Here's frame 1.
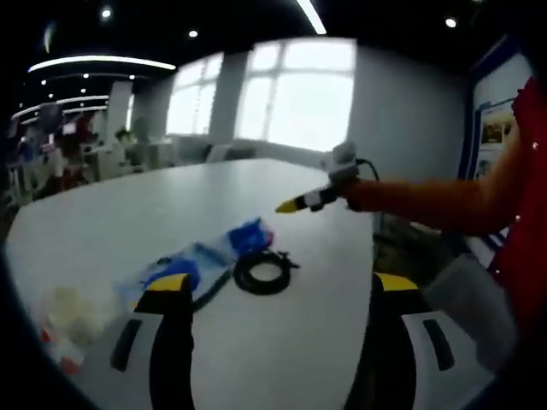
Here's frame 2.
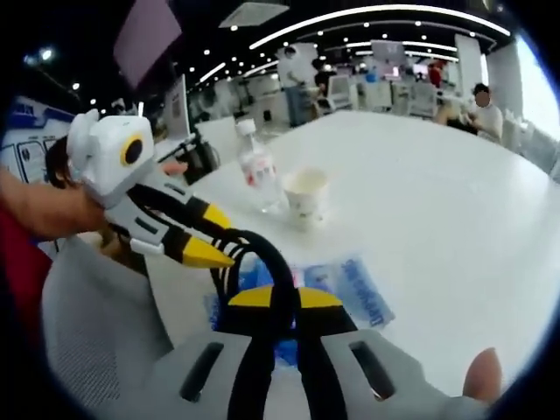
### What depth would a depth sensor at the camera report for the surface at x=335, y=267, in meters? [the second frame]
0.22m

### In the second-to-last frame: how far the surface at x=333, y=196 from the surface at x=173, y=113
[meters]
4.55m

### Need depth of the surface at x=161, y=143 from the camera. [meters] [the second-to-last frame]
2.49m

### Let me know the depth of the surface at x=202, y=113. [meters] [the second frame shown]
4.54m

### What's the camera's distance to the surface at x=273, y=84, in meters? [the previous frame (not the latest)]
2.33m

